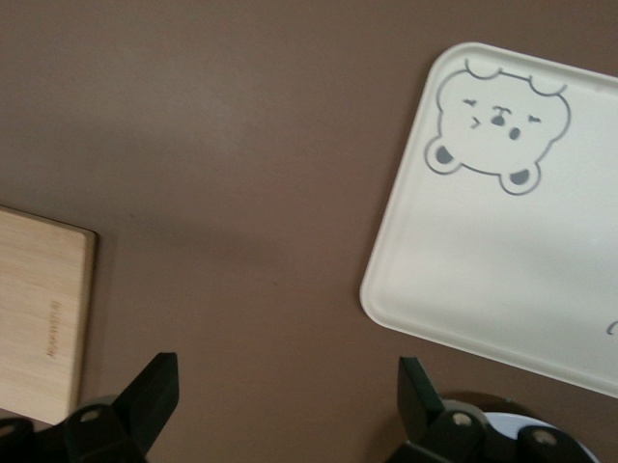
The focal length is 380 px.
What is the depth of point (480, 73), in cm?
32.4
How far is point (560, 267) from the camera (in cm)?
34.3
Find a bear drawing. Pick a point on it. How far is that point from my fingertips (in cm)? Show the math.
Where the fingertips would meet: at (288, 376), depth ≈ 16.4 cm
Bear drawing: at (490, 145), depth ≈ 33.3 cm
Forward = object depth - fingertip depth = 33.3 - 16.4 = 16.9 cm
Right of the fingertips ≈ 17.0 cm
Down from the fingertips ≈ -14.3 cm
Straight-line distance = sqrt(forward^2 + right^2 + down^2) = sqrt(16.9^2 + 17.0^2 + (-14.3)^2) = 27.9 cm
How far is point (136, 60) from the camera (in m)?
0.364
